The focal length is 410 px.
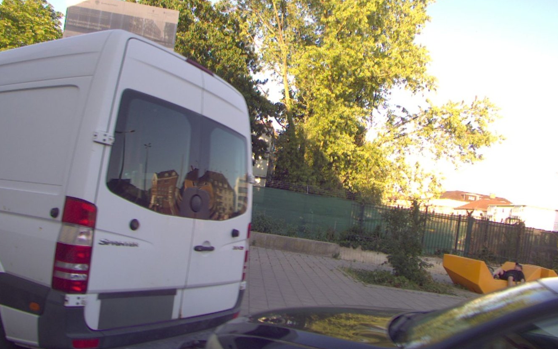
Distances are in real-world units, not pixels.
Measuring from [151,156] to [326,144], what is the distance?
81.5 feet

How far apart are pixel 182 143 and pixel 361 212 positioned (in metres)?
14.4

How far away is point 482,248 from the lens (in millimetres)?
16028

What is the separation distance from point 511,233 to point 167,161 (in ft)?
59.2

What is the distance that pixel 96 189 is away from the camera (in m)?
2.67

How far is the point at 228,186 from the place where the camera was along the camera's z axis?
4180mm

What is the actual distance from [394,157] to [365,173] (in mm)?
4042

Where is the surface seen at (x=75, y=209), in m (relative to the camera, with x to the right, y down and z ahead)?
(-1.32, 0.22, 2.66)

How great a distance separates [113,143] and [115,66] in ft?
1.72

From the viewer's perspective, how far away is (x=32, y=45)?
3.53m

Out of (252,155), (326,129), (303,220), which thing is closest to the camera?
(252,155)

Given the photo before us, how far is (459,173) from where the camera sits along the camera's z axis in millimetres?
31952

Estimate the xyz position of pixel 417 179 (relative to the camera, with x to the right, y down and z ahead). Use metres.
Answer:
(10.58, 0.40, 31.88)

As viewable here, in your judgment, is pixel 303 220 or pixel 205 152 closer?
pixel 205 152

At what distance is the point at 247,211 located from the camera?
13.1ft

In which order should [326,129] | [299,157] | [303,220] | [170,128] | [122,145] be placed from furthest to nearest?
[299,157], [326,129], [303,220], [170,128], [122,145]

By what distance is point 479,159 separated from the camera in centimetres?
3132

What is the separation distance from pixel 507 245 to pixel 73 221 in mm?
19844

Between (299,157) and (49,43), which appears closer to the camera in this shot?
(49,43)

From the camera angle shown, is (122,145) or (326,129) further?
(326,129)

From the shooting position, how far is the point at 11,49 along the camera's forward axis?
3.72 metres

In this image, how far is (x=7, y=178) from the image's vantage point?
10.2 ft

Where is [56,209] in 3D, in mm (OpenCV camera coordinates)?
(-1438, 218, 2658)
